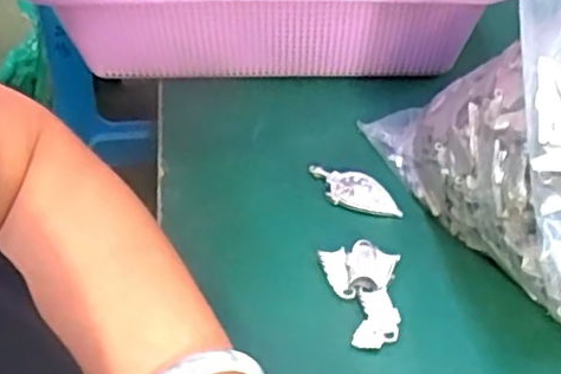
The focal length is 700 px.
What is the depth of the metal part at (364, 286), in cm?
35.7
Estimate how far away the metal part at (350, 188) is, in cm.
40.6
